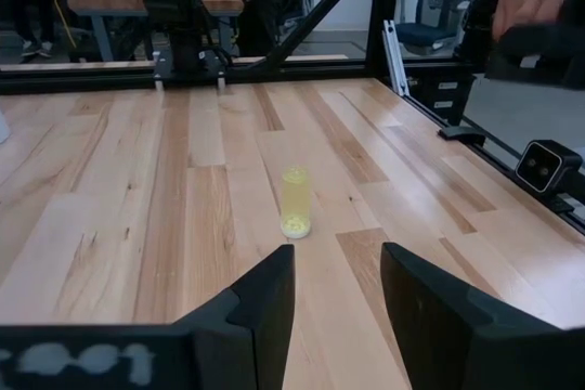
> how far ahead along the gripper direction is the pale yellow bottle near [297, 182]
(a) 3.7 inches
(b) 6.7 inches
(b)
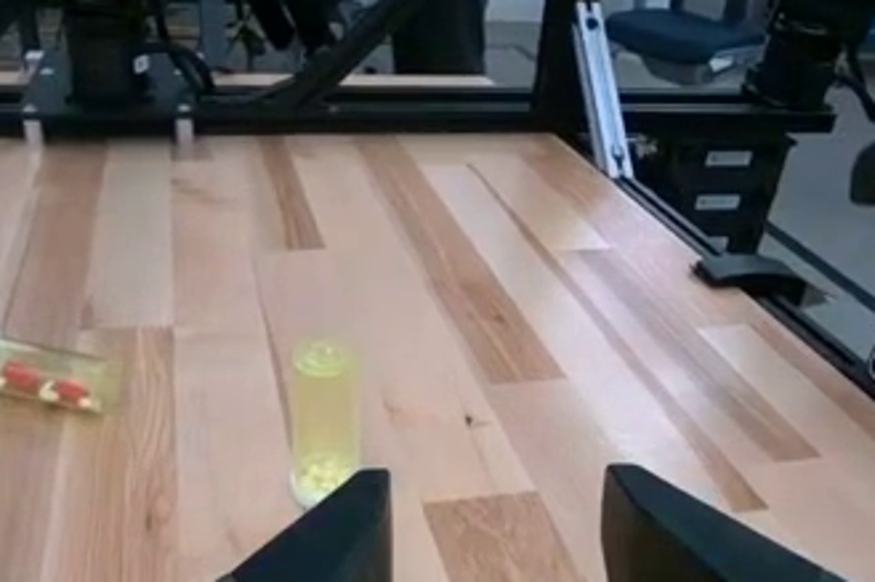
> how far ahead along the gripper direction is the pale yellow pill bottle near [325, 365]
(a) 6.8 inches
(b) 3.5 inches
(a)
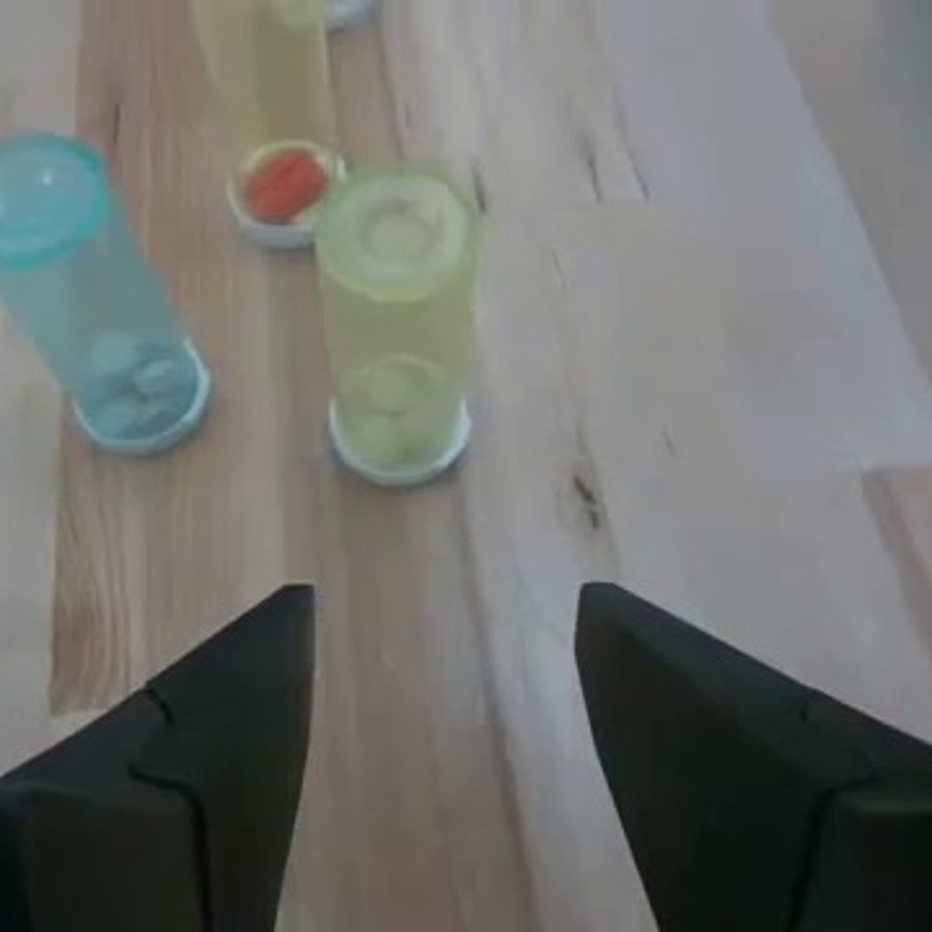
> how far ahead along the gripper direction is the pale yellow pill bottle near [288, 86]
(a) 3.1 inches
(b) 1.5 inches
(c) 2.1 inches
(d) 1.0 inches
(a)
